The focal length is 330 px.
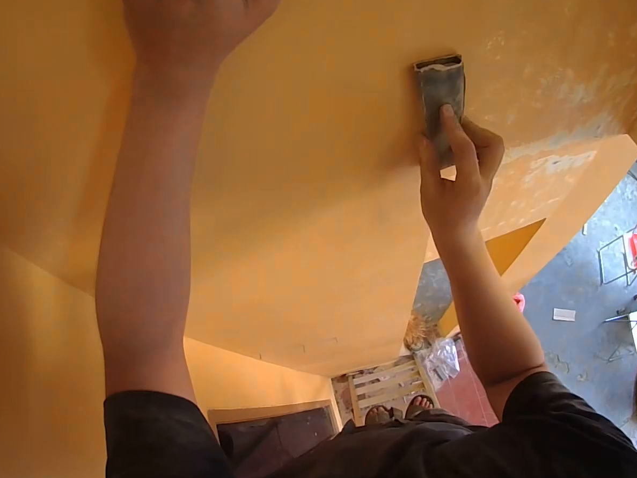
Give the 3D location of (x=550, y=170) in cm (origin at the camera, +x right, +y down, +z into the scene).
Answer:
(47.4, -12.9, 54.4)

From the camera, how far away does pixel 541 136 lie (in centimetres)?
35.2

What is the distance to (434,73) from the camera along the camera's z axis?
0.231m

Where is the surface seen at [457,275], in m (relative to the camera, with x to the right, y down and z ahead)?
(0.152, 0.043, 0.339)

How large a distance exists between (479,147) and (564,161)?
0.435m

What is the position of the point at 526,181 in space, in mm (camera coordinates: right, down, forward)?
(417, -107, 561)

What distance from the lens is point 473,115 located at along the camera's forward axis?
296 millimetres

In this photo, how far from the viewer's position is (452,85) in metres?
0.244

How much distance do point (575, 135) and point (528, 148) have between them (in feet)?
0.344

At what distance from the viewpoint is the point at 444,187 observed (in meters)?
0.305

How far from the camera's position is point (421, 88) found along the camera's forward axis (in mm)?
243

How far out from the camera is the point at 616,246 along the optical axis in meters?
2.781

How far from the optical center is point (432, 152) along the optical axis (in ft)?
1.005

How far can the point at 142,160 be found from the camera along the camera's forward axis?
0.206m
